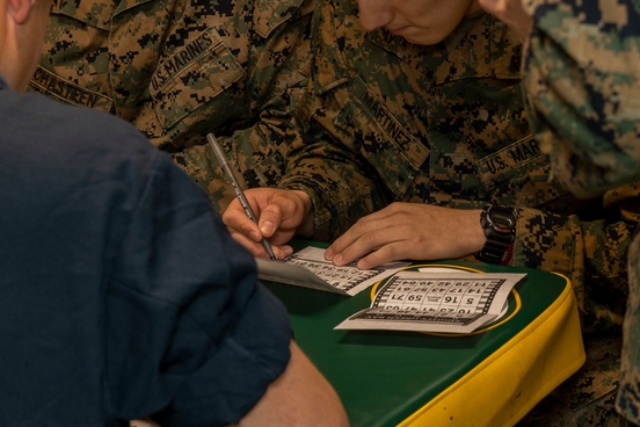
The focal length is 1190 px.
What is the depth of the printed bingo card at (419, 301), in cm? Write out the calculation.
Edges: (336, 329), (525, 275)
Physical size ≈ 27.2 cm
Apparent size = √((525 - 336)² + (329 - 275)²) = 197 px
Depth = focal length · physical size / apparent size = 1190 · 27.2 / 197 = 164.3 cm
